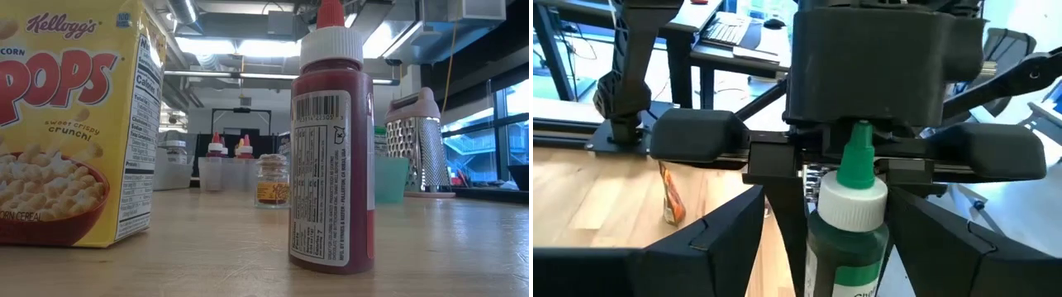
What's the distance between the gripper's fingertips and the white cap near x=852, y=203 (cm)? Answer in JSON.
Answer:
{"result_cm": 1.4}
